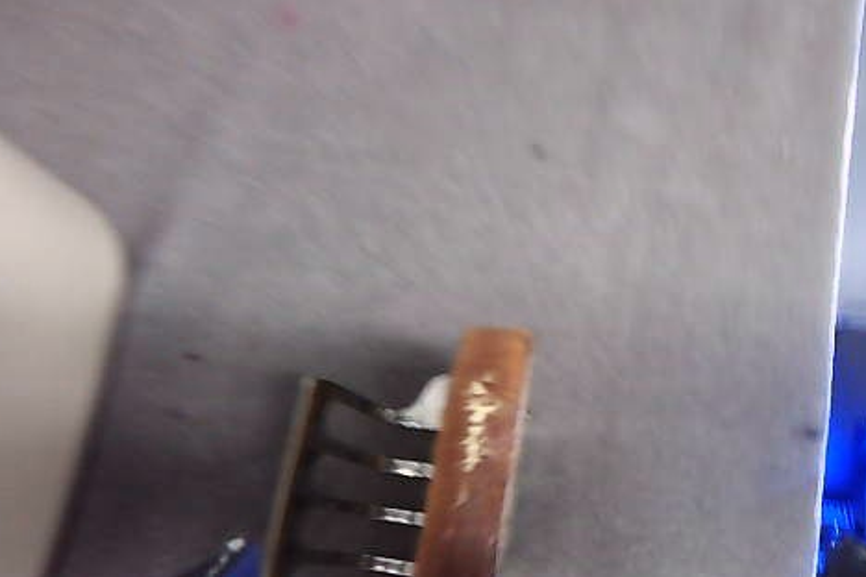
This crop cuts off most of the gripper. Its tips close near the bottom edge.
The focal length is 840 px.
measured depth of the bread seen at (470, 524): 7 inches
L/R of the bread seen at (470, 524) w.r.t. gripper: left
